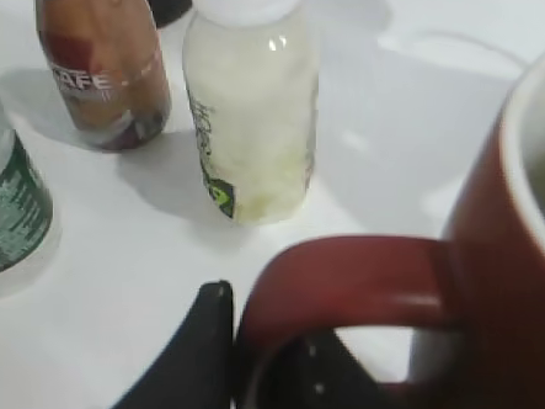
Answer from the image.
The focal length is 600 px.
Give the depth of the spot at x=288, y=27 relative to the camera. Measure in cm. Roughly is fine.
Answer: 21 cm.
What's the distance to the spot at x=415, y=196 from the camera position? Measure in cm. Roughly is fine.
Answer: 31 cm.
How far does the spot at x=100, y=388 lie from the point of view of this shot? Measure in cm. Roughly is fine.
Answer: 26 cm.
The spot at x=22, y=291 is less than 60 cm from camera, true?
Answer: Yes.
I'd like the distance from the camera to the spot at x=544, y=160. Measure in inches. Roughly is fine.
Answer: 4 in.
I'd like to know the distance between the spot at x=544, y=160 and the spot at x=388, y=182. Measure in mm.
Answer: 201 mm.
